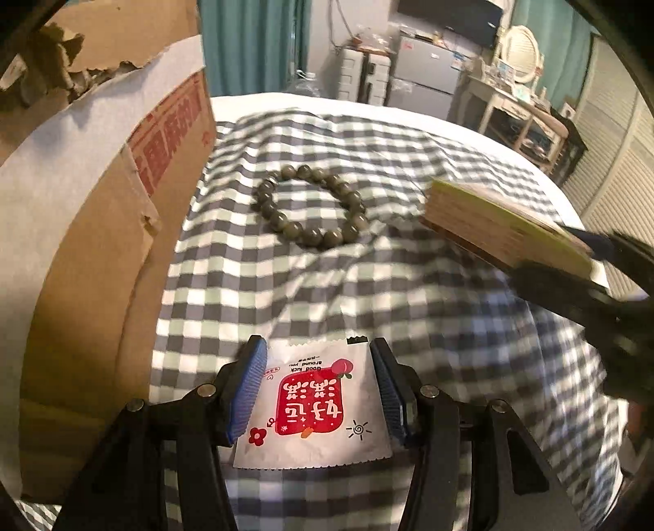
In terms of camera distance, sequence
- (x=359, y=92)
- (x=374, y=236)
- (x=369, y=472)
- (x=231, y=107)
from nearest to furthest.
(x=369, y=472) < (x=374, y=236) < (x=231, y=107) < (x=359, y=92)

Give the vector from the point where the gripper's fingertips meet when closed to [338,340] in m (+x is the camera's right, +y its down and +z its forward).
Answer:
(0.010, -0.007, -0.017)

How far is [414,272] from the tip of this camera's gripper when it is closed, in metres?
0.068

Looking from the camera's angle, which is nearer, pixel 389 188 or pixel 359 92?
pixel 389 188

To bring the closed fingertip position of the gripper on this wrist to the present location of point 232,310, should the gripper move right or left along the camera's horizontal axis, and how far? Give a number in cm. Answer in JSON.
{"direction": "left", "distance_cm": 4.2}

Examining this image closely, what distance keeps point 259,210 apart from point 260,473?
0.484 ft

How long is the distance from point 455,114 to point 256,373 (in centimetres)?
202.2

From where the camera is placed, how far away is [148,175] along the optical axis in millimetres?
86

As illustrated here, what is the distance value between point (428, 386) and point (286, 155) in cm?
18.4

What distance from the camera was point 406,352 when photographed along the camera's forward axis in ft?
0.364

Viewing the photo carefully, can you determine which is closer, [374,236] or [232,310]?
[232,310]

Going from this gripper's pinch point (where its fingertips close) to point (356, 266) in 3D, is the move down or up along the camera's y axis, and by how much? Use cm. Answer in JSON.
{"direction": "up", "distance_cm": 4.2}

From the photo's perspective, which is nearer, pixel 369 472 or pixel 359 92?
pixel 369 472

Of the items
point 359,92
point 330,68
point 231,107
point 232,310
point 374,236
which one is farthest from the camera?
point 330,68

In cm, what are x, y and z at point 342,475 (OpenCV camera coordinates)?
(1.1, 8.2, 8.2)

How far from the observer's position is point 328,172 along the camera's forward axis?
179mm

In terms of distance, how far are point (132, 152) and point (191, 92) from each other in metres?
0.085

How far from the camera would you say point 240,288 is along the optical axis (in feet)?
0.416

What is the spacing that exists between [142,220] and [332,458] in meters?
0.122

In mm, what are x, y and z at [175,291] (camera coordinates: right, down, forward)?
(-78, 6, 123)

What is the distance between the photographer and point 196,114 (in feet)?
0.435

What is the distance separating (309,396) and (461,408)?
0.199 ft

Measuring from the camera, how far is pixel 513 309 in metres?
0.127

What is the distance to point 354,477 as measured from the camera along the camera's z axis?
3.19 inches

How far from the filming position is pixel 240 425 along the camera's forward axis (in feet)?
0.241

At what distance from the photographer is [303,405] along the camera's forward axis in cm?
9.4

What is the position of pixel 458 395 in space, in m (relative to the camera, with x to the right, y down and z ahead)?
(0.069, 0.056, 0.098)
